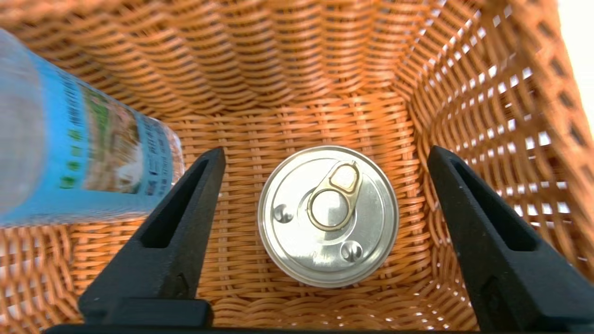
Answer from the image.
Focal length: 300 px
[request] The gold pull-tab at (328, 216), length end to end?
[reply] 0.036 metres
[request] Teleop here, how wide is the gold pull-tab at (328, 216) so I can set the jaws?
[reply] 0.020 metres
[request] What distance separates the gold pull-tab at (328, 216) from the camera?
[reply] 0.145 metres
